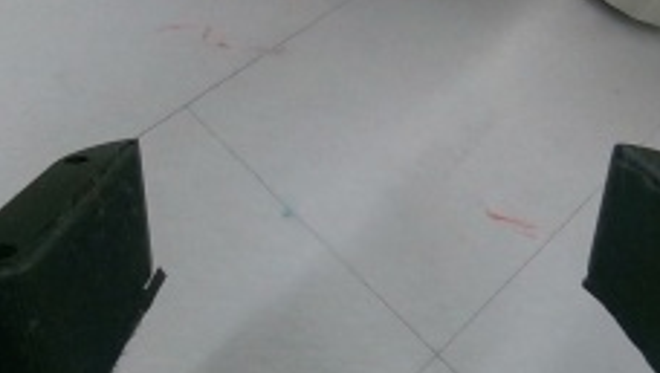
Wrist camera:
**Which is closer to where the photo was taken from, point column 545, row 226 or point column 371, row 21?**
Point column 545, row 226

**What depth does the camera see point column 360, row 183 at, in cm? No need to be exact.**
16 cm

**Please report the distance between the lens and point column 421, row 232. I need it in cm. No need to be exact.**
16 cm

